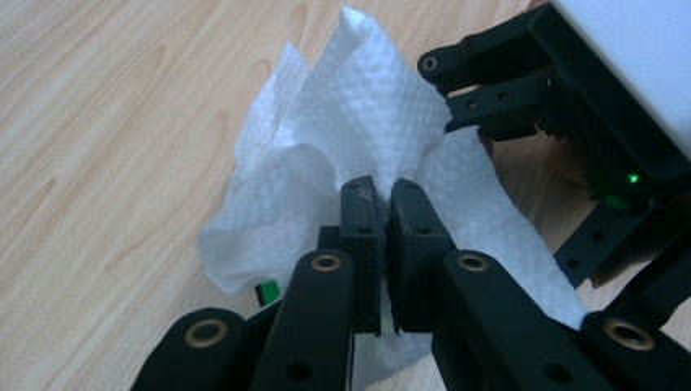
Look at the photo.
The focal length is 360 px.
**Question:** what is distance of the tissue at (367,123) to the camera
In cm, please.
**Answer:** Approx. 9.8 cm

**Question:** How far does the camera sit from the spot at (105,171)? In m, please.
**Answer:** Approx. 0.187 m

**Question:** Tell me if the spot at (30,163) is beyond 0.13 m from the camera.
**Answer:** Yes

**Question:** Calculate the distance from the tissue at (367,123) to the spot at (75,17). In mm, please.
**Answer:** Approx. 242 mm

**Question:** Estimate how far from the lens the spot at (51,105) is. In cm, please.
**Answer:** Approx. 20.3 cm

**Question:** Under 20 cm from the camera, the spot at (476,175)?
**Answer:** Yes

